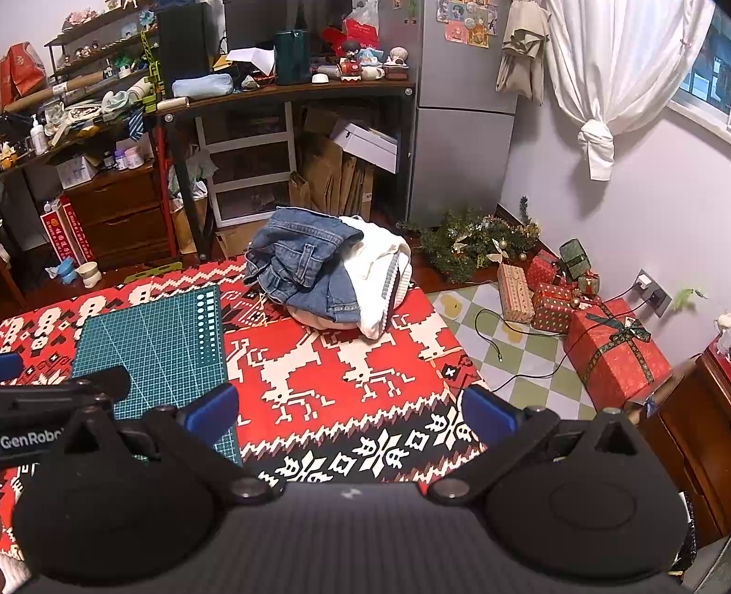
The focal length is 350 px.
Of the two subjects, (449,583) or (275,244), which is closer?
(449,583)

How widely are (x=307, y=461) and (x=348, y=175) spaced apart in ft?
4.198

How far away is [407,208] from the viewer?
62.52 inches

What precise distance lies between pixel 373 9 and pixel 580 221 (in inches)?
54.96

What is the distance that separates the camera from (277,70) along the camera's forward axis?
1.117 m

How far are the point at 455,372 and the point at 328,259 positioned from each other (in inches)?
9.39

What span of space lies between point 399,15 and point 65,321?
1621 mm

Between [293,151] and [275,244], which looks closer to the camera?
[275,244]

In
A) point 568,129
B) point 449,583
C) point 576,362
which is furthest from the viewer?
point 568,129

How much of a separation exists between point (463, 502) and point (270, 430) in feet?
1.311

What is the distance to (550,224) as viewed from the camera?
4.760 feet

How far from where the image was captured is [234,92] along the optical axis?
3.540ft

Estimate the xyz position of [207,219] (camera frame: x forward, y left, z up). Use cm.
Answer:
(155.8, 78.0, 38.8)

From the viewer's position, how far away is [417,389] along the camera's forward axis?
0.455 metres

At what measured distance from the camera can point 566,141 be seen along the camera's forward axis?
3.886 feet

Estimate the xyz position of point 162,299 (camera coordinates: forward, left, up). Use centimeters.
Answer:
(57.8, 38.4, -0.3)

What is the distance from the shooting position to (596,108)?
0.888 m

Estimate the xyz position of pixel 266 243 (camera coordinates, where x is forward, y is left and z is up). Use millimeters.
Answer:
(524, 155, 84)

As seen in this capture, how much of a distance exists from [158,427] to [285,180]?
5.781ft

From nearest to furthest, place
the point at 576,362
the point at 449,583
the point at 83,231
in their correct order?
1. the point at 449,583
2. the point at 576,362
3. the point at 83,231

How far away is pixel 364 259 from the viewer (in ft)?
1.695

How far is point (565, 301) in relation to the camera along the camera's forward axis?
114.7 centimetres

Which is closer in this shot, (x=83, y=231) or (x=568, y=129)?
(x=568, y=129)
